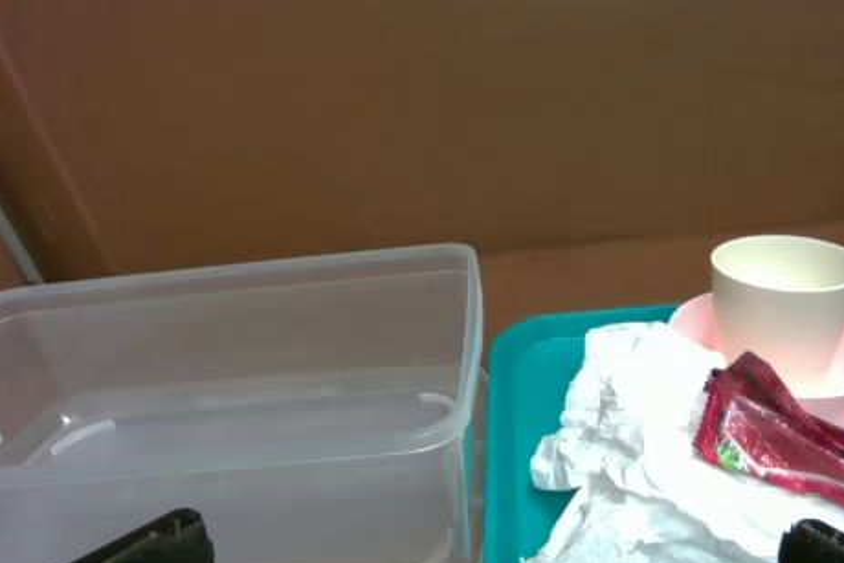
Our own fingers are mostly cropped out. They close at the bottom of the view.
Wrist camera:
how far do I still have to push forward to be even with the teal tray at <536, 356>
In millimetres, please. Leave out the unit.
309
Can you see if the white cup is left of the fingertips? (yes/no)
no
does the gripper need to shift right to line up with the teal tray
(yes/no)
yes
sideways move needed to align with the pinkish bowl at <837, 400>? In millimetres, please.
right by 165
How far ahead of the fingertips is the pinkish bowl at <837, 400>, measured along the gripper's pointing direction? In millimetres, please. Leave out the unit.
175
Robot self-check: advance 87 mm in gripper direction; still short of the white cup? (yes/no)
yes
